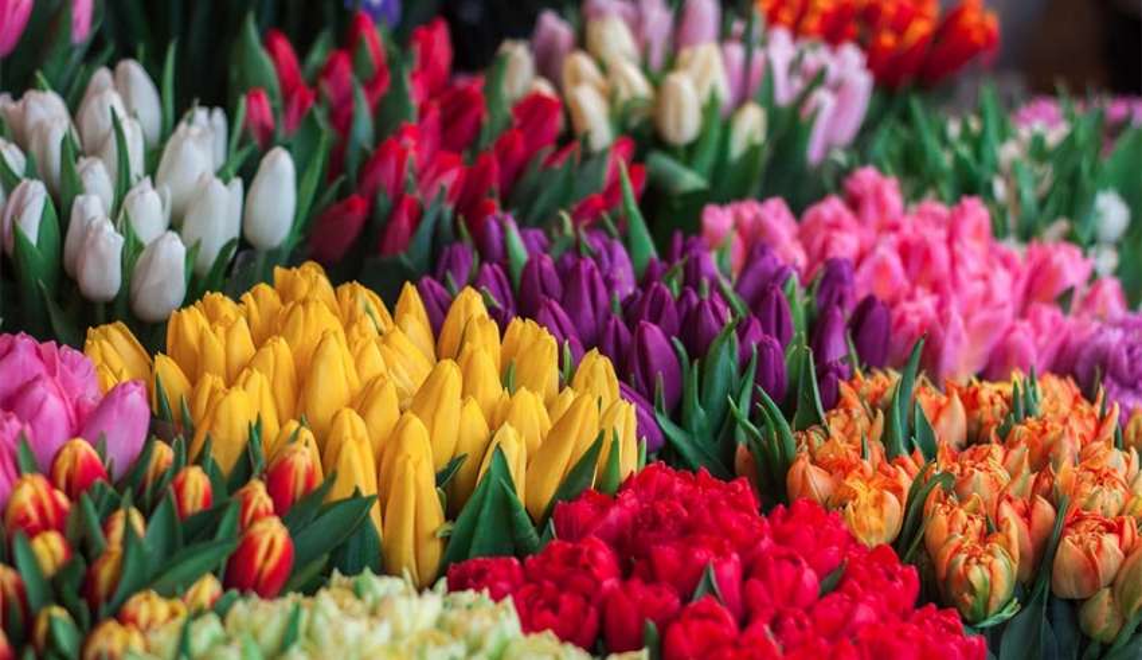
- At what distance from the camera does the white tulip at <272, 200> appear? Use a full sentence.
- Seen from the camera, the white tulip at <272, 200> lies at a depth of 139.0 cm.
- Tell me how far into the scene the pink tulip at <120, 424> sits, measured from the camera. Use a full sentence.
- Relative to the camera, the pink tulip at <120, 424> sits at a depth of 106.1 cm.
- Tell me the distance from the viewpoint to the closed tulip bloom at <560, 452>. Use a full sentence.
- The photo places the closed tulip bloom at <560, 452> at a depth of 111.7 cm.
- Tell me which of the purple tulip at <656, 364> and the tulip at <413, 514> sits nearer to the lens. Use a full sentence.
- From the camera's viewpoint, the closer of the purple tulip at <656, 364> and the tulip at <413, 514> is the tulip.
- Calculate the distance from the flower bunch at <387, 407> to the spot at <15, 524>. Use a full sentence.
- A string stretched from the flower bunch at <387, 407> to the spot at <15, 524> would measure 18.9 cm.
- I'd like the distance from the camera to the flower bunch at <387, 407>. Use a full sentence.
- The z-distance from the camera to the flower bunch at <387, 407> is 110.8 cm.
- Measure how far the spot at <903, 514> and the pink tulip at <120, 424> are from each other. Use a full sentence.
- The estimated distance from the pink tulip at <120, 424> to the spot at <903, 514> is 36.8 cm.
